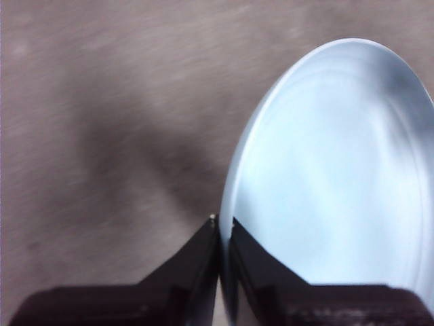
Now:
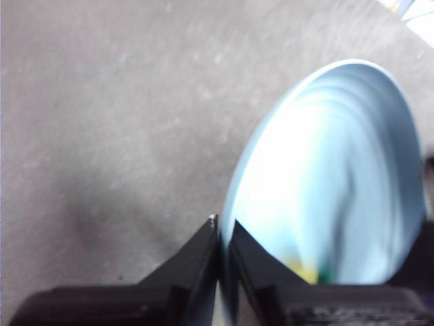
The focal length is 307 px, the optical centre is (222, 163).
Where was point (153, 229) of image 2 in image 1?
[229, 123]
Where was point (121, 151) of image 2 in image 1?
[194, 37]
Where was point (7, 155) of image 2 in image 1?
[79, 32]
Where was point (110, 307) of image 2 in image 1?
on the gripper
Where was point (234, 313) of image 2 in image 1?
on the gripper
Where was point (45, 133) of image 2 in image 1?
[114, 10]
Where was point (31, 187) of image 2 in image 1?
[106, 68]
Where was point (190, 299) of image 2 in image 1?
on the gripper
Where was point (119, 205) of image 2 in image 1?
[194, 95]
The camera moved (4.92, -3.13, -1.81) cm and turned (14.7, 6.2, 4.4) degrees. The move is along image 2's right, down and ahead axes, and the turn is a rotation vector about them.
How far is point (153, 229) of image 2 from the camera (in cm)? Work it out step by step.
Match in image 1: (229, 123)
Lens distortion: small
Corrected for the turn = (229, 123) rotated by (-14.7, -6.2, -4.4) degrees = (196, 203)
Shift in x = 196 - 153 = 43 px
Pixels from centre = 196 - 222 = -26 px
Depth = (focal length * move right - pixels from centre * move ahead) / shift = (307 * 4.92 - (-26) * (-1.81)) / 43 = (1510.44 - 47.06) / 43 = 1463.38 / 43 = 34.0 cm
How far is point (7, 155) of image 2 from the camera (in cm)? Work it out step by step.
Match in image 1: (79, 32)
Lens distortion: small
Corrected for the turn = (79, 32) rotated by (-14.7, -6.2, -4.4) degrees = (41, 125)
Shift in x = 41 - 7 = 34 px
Pixels from centre = 41 - 222 = -181 px
Depth = (focal length * move right - pixels from centre * move ahead) / shift = (307 * 4.92 - (-181) * (-1.81)) / 34 = (1510.44 - 327.61) / 34 = 1182.83 / 34 = 34.8 cm
